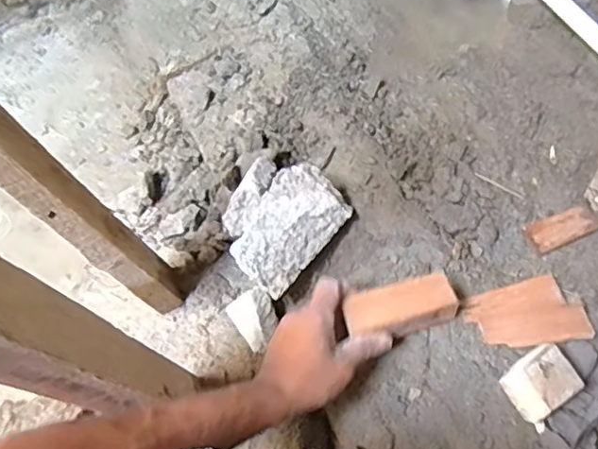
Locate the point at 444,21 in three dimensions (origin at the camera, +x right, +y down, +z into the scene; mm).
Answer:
(229, -319, 832)

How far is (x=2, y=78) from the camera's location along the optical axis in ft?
3.194

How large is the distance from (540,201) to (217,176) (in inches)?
16.56

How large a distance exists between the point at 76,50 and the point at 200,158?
0.366m

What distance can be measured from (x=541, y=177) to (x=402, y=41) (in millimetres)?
303

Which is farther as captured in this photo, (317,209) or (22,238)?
(22,238)

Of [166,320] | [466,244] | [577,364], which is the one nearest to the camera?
[577,364]

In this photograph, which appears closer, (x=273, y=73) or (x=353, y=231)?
(x=353, y=231)

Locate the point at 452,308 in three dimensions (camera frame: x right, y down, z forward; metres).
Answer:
(0.158, 0.087, 0.558)

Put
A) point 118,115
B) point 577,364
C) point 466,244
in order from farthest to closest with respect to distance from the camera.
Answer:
1. point 118,115
2. point 466,244
3. point 577,364

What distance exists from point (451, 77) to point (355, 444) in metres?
0.509

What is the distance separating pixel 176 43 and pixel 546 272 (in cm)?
65.9

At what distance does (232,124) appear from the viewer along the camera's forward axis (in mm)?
799

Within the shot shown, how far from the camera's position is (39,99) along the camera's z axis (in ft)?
3.121

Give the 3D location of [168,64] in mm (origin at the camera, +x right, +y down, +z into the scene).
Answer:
(-203, -252, 883)

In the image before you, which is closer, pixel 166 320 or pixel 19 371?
pixel 19 371

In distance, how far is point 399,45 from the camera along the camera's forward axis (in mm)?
812

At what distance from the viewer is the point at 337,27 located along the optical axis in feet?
2.757

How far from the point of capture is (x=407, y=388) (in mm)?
571

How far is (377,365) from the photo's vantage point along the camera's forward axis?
588mm

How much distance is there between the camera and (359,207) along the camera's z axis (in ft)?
2.216

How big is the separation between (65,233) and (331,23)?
0.521 metres

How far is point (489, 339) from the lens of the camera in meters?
0.567
